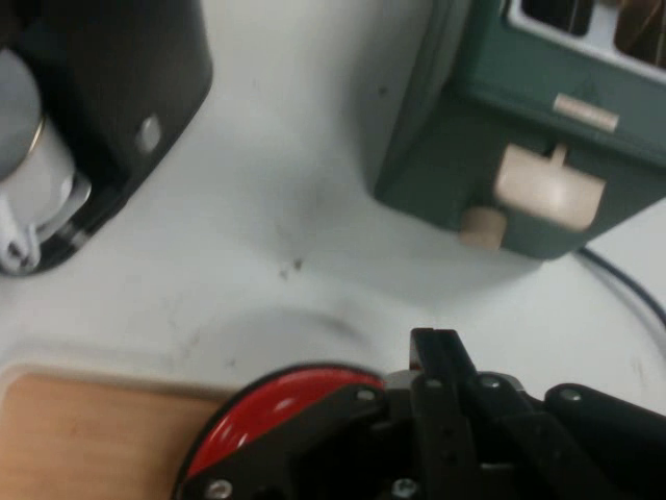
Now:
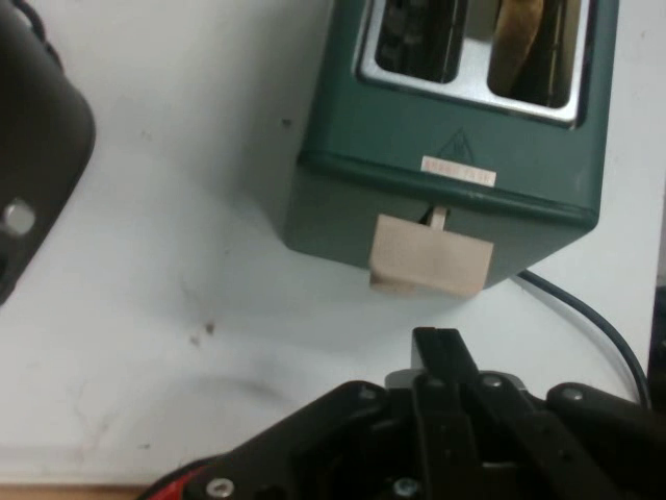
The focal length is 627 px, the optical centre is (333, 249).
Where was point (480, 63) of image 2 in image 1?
[608, 23]
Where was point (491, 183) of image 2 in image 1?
[614, 125]
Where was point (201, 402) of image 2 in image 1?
[285, 329]
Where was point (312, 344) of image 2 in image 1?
[390, 291]
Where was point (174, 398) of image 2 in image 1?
[260, 322]
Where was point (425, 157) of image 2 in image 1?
[559, 94]
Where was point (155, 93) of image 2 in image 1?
[268, 50]
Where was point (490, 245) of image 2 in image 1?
[603, 183]
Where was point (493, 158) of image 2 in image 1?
[616, 104]
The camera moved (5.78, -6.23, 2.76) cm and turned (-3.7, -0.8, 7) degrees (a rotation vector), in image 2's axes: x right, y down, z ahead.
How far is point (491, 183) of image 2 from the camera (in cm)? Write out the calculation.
Same point in image 1: (614, 125)
Lens distortion: small
With the camera's turn undone = (614, 125) rotated by (3.7, 0.8, -7) degrees = (609, 47)
Parallax in y = 47 − 183 = -136 px
Pixels from centre = 47 − 249 = -202 px
Depth = (focal length × move down − pixels from centre × move ahead) / parallax = (627 × (-6.23) − (-202) × 2.76) / (-136) = (-3906.21 − (-557.52)) / (-136) = -3348.69 / (-136) = 24.6 cm
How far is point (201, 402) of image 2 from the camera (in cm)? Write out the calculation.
Same point in image 1: (285, 329)
Lens distortion: small
With the camera's turn undone = (285, 329) rotated by (3.7, 0.8, -7) degrees = (302, 293)
Parallax in y = 293 − 402 = -109 px
Pixels from centre = 293 − 249 = 44 px
Depth = (focal length × move down − pixels from centre × move ahead) / parallax = (627 × (-6.23) − 44 × 2.76) / (-109) = (-3906.21 − 121.44) / (-109) = -4027.65 / (-109) = 37.0 cm
